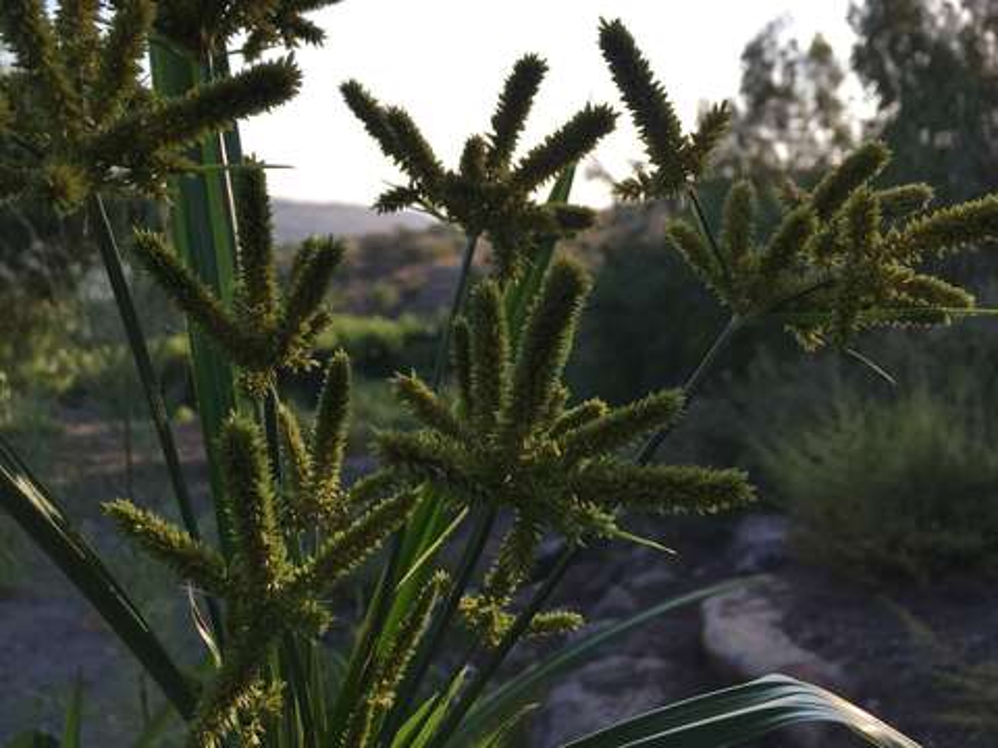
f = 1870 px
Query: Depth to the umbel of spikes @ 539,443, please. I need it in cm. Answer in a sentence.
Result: It's 43.6 cm away.
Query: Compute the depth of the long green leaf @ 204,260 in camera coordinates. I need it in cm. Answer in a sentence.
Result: I'd say 56.2 cm.
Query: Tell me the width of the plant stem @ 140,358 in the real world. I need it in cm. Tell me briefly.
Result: Probably around 0.3 cm.
